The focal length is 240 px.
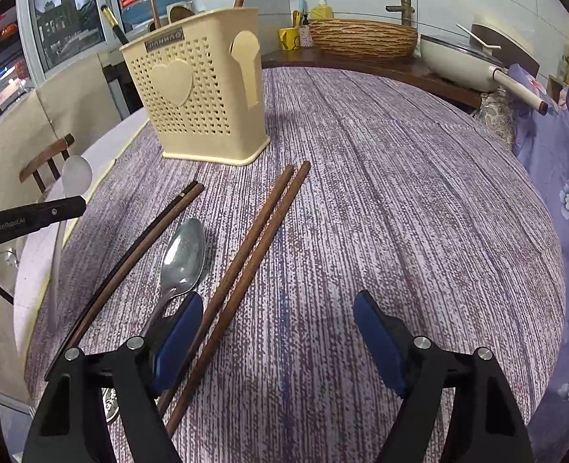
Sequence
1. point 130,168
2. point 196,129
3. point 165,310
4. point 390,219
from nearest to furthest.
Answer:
point 165,310 < point 390,219 < point 196,129 < point 130,168

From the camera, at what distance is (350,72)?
1.539ft

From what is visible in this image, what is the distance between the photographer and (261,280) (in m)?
0.15

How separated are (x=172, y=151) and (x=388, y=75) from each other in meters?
0.60

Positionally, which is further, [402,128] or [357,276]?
[402,128]

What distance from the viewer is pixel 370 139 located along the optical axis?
25.1 cm

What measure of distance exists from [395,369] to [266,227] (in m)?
0.13

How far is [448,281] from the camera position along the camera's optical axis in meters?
0.14

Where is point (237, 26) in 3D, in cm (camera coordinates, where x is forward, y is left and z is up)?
(14.0, 3.6, 16.4)

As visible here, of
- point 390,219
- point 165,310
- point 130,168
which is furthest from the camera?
point 130,168

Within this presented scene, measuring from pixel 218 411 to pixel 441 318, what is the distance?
140 mm

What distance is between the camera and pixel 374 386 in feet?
0.34

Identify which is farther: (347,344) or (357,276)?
(357,276)

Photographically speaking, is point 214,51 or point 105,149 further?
point 105,149

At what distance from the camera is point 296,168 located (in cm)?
22.5

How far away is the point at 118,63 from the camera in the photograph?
23.34 inches

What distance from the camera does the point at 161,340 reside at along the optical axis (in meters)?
0.07

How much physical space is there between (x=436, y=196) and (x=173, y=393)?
0.25 m

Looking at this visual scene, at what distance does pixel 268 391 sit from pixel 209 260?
97 millimetres

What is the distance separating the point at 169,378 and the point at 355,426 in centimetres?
9.2

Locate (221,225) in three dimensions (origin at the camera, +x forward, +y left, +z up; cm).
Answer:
(18.5, 4.9, 0.5)

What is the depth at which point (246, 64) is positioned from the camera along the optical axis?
176mm

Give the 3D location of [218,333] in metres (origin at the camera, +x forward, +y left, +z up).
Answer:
(0.129, 0.038, -0.059)
